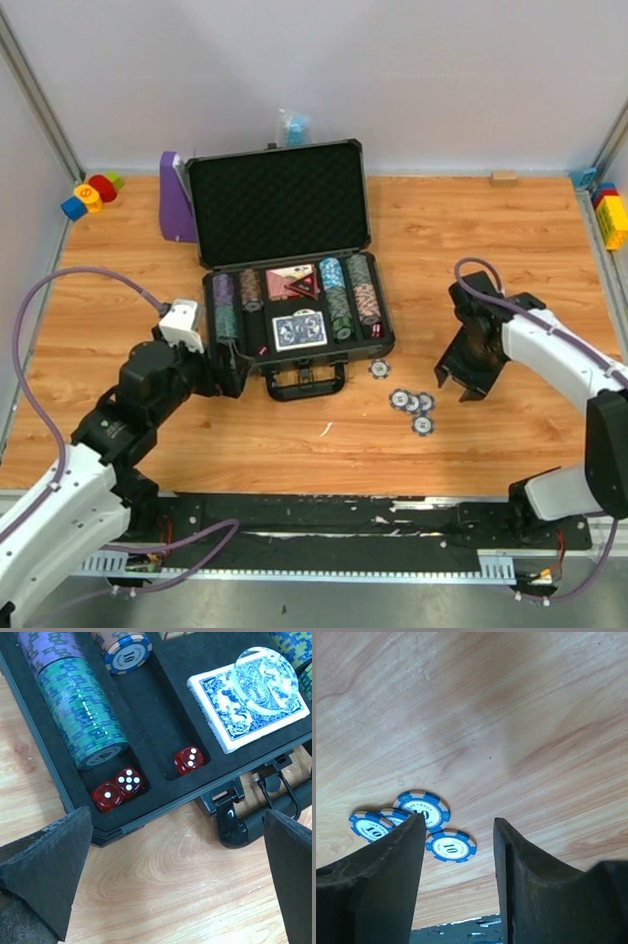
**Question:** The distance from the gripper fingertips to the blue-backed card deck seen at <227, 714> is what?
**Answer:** Approx. 0.115 meters.

